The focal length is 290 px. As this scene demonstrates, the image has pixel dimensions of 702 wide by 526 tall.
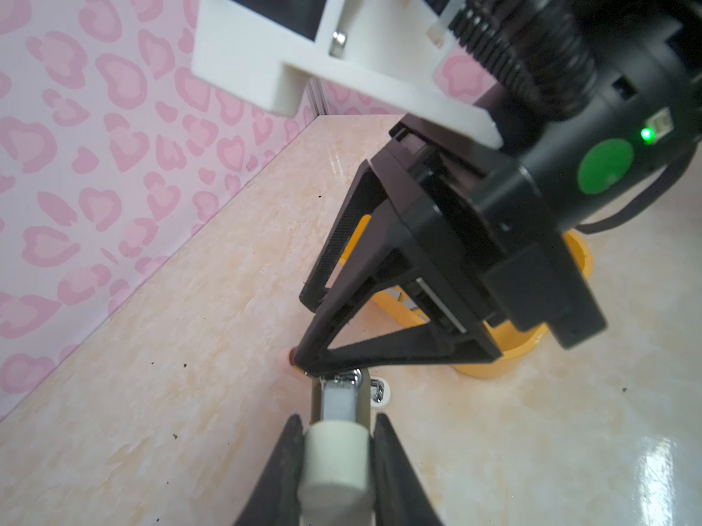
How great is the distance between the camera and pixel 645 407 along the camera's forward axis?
0.243 metres

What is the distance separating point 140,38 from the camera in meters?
0.456

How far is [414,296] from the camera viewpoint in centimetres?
10.3

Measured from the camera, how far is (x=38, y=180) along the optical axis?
394 millimetres

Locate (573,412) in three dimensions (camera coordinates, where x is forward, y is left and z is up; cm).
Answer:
(25.1, -18.2, -11.4)

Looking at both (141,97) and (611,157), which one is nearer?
(611,157)

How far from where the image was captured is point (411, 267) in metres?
0.087

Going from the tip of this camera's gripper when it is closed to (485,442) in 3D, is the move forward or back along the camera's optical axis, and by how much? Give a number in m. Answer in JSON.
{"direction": "forward", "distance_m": 0.156}

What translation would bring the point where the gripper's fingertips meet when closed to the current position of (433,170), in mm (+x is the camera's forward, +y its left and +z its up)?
(3, -32, 79)

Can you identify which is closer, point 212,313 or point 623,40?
point 623,40

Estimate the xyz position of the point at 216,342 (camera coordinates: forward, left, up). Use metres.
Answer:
(0.383, 0.179, -0.098)

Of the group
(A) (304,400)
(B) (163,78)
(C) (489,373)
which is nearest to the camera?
(C) (489,373)

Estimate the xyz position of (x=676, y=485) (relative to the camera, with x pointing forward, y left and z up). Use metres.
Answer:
(0.213, -0.221, -0.142)

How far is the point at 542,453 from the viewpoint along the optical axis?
0.781ft

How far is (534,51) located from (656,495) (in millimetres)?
294

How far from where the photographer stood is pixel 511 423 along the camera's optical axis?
0.837 ft

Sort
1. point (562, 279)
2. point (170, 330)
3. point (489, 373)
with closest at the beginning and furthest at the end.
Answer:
1. point (562, 279)
2. point (489, 373)
3. point (170, 330)

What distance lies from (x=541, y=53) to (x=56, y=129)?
1.924 ft

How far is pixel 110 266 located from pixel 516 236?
0.615 metres

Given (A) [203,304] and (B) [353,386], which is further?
(A) [203,304]

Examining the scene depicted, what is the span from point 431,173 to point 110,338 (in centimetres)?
54.2

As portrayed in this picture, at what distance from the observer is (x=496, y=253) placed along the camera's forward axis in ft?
0.257

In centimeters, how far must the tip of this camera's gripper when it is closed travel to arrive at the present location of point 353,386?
1.5

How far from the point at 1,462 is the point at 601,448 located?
64.5 centimetres

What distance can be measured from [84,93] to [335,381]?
57.3 centimetres

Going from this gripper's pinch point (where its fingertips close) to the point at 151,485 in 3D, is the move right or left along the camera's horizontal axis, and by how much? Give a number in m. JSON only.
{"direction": "left", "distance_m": 0.196}

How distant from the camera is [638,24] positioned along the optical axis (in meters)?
0.085
